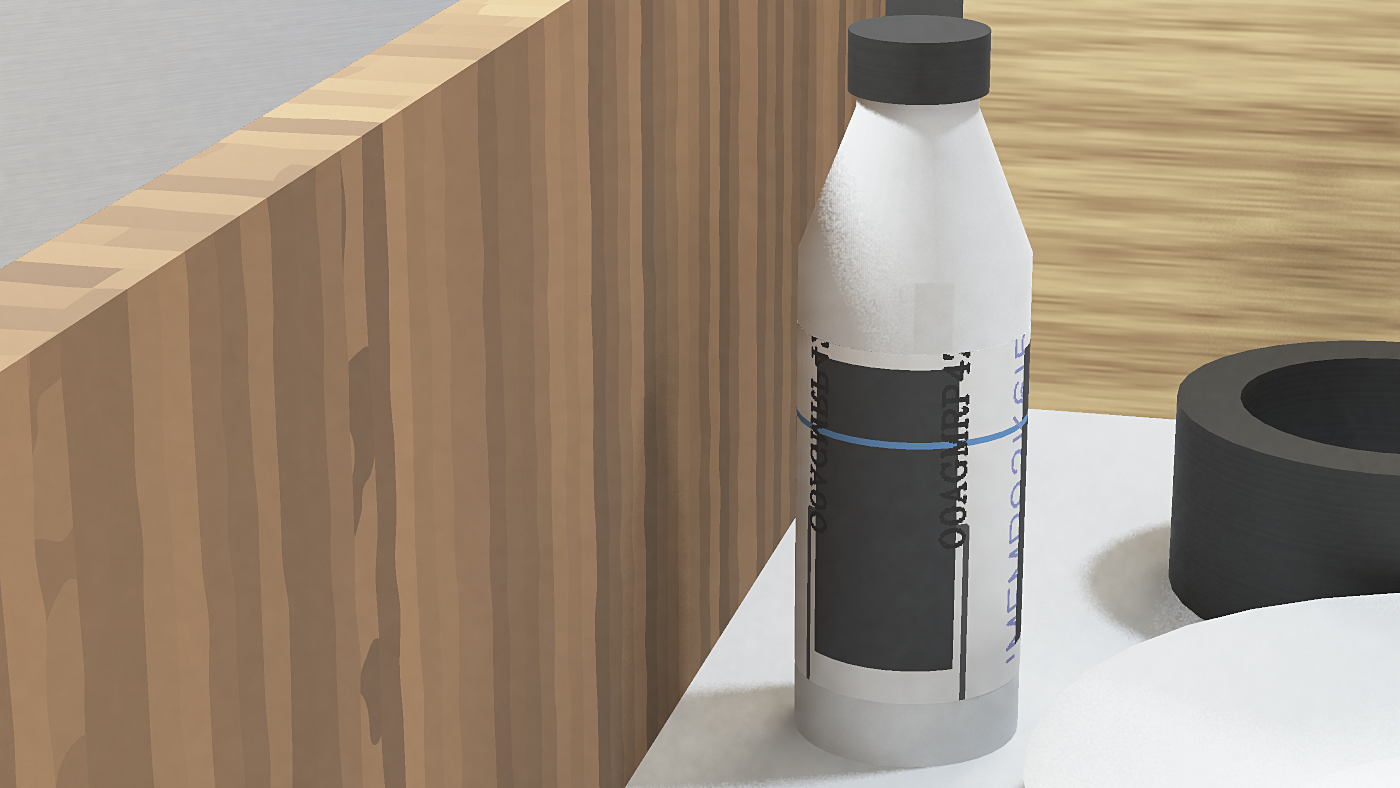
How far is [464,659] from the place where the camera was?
544 millimetres

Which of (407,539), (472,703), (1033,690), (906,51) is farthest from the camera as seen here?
(1033,690)

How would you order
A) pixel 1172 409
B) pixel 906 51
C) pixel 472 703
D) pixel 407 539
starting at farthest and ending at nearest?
pixel 1172 409
pixel 906 51
pixel 472 703
pixel 407 539

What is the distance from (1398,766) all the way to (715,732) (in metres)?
0.149

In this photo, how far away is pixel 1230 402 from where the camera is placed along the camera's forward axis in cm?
75.9

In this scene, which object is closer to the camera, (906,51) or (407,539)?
(407,539)

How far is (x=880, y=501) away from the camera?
0.654 meters

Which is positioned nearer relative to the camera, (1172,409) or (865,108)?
(865,108)

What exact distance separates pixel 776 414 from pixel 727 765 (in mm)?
138

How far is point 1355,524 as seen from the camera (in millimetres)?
715

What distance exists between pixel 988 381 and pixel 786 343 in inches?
5.88

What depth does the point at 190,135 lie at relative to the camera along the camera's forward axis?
11.187ft

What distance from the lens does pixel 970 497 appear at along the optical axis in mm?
655

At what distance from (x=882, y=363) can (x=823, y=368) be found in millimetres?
15

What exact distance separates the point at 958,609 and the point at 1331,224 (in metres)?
0.533

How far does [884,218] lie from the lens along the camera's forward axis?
640 millimetres

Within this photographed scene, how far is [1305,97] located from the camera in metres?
1.140

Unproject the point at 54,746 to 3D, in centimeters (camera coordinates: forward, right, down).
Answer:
(38.1, -8.0, 4.4)

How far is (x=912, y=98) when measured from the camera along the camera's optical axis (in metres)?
0.636

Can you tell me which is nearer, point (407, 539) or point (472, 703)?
point (407, 539)

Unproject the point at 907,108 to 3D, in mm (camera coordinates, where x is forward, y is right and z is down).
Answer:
(639, 43, -59)

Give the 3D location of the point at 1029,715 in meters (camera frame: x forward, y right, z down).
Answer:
(0.698, 0.075, 0.073)

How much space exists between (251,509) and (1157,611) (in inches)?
14.37
